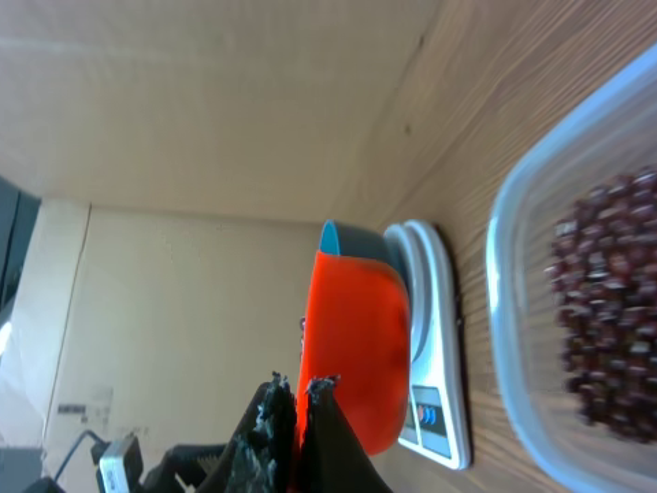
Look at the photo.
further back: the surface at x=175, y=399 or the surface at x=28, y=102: the surface at x=175, y=399
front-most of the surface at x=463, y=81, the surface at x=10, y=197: the surface at x=463, y=81
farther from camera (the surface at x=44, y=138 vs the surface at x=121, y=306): the surface at x=121, y=306
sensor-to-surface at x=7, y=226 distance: 3.04 m
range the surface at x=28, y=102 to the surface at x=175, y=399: 0.80 m
